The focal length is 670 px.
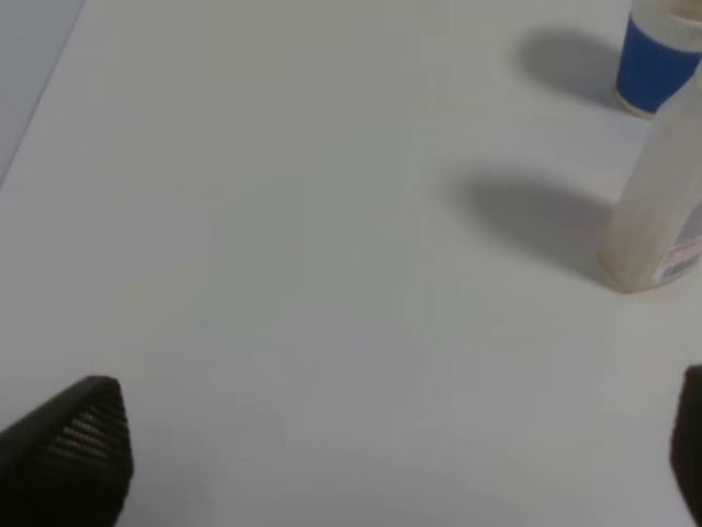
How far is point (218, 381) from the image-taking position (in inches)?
14.77

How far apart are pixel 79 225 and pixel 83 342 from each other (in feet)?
0.30

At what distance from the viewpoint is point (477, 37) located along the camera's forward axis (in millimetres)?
535

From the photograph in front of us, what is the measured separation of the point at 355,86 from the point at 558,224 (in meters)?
0.19

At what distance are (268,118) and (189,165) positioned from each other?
2.72 inches

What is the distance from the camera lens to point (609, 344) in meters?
0.38

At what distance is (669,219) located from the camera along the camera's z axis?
0.34m

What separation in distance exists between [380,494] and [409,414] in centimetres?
4.5

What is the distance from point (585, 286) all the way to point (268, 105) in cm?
26.2

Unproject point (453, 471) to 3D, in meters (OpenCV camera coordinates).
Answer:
(0.052, 0.107, 0.339)

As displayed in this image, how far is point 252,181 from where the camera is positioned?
0.46m

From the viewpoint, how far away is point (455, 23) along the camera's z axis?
0.55m

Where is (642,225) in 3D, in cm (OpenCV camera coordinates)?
(15.5, -1.8, 35.7)

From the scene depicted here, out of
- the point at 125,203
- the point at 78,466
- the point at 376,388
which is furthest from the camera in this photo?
the point at 125,203

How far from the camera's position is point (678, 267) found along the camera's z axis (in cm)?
38.4

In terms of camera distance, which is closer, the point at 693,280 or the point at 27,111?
the point at 693,280

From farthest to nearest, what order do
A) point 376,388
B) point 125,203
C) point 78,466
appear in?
point 125,203 > point 376,388 > point 78,466

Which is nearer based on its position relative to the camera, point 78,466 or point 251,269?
point 78,466

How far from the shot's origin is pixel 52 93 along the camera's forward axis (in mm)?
522

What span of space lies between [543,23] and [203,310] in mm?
356

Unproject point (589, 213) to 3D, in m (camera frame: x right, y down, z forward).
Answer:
(0.153, -0.029, 0.427)

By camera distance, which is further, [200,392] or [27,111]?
[27,111]

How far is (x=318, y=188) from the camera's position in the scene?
453 mm
